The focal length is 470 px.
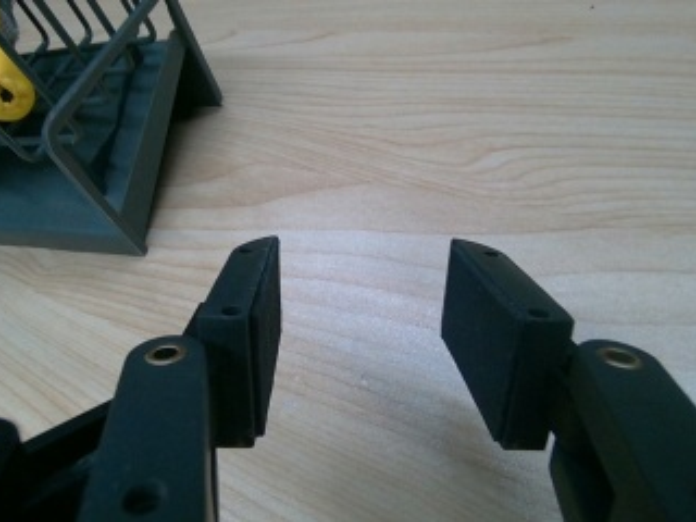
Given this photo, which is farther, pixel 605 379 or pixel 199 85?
pixel 199 85

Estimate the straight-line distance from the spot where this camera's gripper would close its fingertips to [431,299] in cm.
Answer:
4.2

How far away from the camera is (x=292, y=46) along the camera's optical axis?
24.7 cm

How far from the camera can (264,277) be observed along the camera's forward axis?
9.3 cm

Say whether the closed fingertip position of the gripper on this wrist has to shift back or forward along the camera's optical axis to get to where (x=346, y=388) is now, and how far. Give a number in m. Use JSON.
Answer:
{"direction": "forward", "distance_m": 0.025}

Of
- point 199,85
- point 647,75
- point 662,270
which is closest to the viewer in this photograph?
point 662,270

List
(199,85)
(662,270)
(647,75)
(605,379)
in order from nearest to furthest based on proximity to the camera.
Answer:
(605,379) → (662,270) → (647,75) → (199,85)

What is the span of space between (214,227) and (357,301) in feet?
0.23

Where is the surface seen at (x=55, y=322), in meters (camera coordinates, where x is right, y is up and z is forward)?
(-0.113, -0.024, 0.176)

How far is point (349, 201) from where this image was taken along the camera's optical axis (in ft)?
0.58

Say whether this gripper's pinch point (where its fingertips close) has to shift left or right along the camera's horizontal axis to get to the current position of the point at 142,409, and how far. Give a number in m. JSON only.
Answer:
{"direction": "left", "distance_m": 0.029}

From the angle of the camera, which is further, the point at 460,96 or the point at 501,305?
the point at 460,96

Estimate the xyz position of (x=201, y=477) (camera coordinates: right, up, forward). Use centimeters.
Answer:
(-1.6, -2.3, 4.9)

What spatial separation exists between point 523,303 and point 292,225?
0.363 feet

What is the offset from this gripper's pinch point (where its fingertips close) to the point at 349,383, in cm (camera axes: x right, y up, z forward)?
(-0.3, -2.7, 2.6)

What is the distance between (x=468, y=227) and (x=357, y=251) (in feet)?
0.12

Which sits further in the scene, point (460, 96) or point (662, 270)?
point (460, 96)

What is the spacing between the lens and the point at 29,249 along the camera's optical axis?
0.20 m

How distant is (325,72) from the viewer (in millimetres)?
227

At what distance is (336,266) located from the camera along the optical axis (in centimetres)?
16.2

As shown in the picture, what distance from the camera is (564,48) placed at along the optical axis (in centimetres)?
19.8

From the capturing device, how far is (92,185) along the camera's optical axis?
0.519 feet

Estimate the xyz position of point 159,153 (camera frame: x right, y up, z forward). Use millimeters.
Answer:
(-78, 45, 191)

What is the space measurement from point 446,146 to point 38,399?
0.570 feet

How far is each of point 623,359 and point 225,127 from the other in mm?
194

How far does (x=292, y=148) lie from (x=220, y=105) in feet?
0.19

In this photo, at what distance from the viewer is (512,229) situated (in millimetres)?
155
